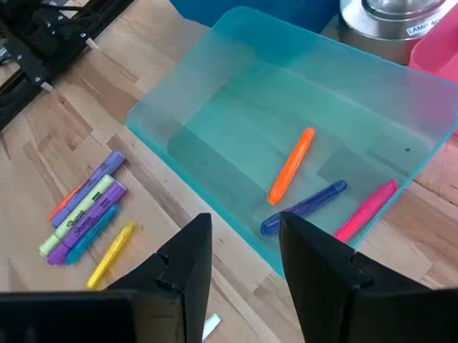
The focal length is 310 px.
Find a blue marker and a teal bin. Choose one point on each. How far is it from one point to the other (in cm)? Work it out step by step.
Blue marker: pixel (78, 249), depth ≈ 35.2 cm
Teal bin: pixel (267, 80), depth ≈ 36.7 cm
Gap across the image ≈ 29.4 cm
Depth gap = 36.7 - 35.2 = 1.5 cm
Total distance = sqrt(gap across the image^2 + depth gap^2) = sqrt(29.4^2 + 1.5^2) = 29.4 cm
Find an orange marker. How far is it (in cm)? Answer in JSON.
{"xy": [293, 162], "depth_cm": 30.2}
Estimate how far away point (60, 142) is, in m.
0.46
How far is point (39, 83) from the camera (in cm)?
51.2
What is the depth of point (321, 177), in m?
0.29
